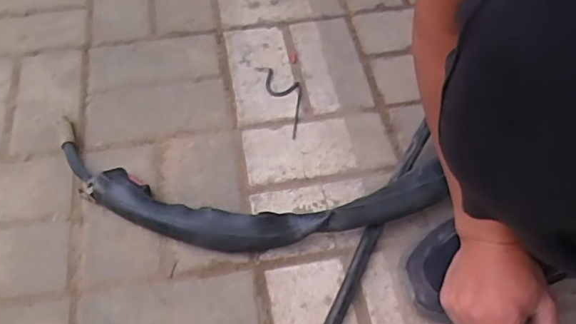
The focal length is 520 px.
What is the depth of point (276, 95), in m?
0.708
